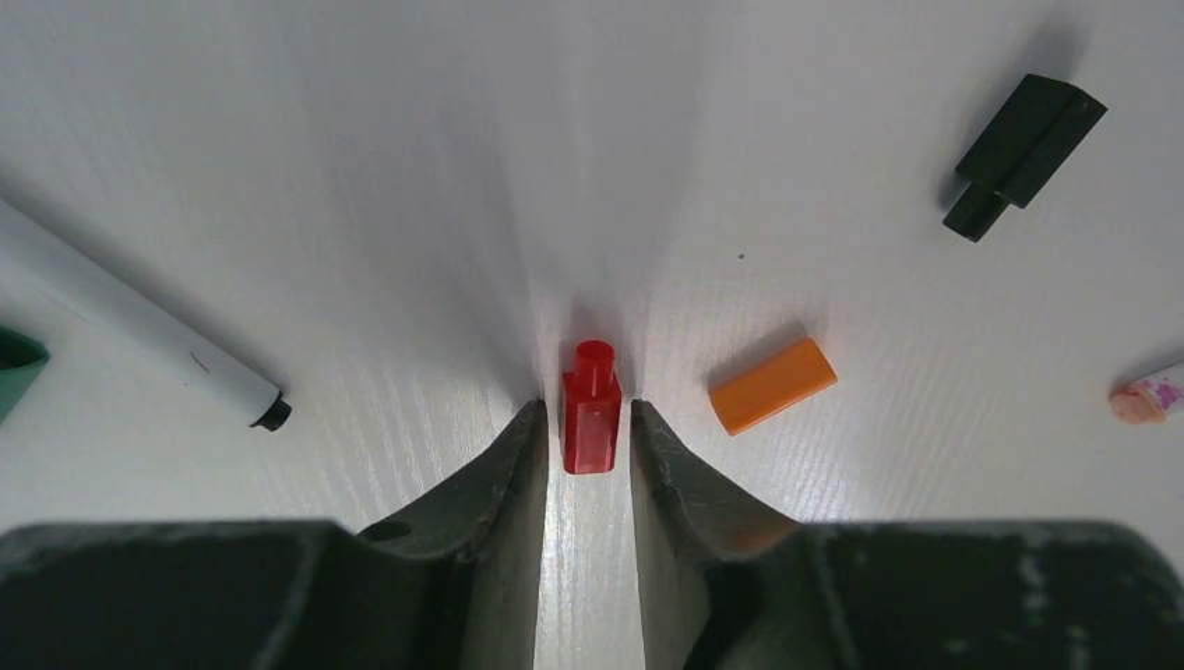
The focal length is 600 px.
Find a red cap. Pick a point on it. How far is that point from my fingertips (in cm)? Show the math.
Where the fingertips would meet: pixel (588, 409), depth ≈ 14.9 cm
Red cap: pixel (589, 383), depth ≈ 13.6 cm
Forward = object depth - fingertip depth = 13.6 - 14.9 = -1.3 cm
Right of the fingertips ≈ 0.0 cm
Down from the fingertips ≈ -0.7 cm
Straight-line distance = √(forward² + right² + down²) = √((-1.3)² + 0.0² + (-0.7)²) = 1.5 cm
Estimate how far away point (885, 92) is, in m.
0.117
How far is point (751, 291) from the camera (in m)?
0.139
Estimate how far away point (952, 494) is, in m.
0.198
